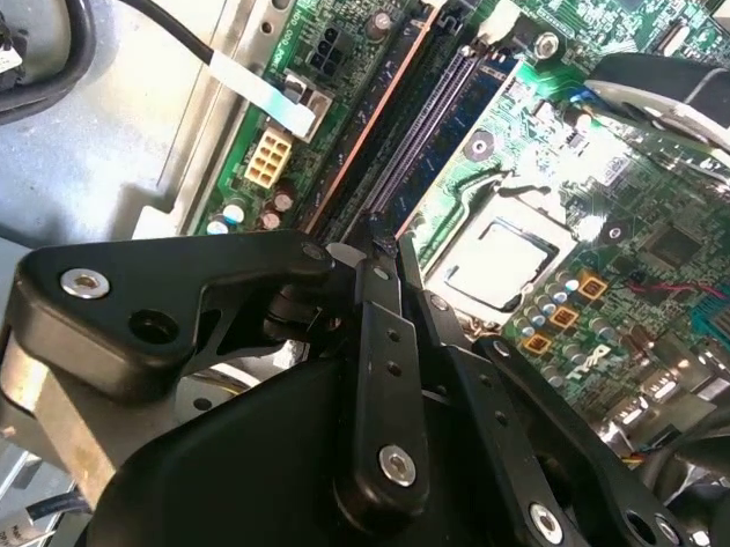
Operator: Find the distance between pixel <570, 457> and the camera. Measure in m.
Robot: 0.091 m
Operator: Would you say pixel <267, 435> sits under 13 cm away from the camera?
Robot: yep
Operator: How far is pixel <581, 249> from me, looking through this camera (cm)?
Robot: 19.9 cm
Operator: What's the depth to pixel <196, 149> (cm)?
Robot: 17.8 cm
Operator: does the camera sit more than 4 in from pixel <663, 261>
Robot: yep
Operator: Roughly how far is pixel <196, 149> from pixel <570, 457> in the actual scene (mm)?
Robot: 163 mm
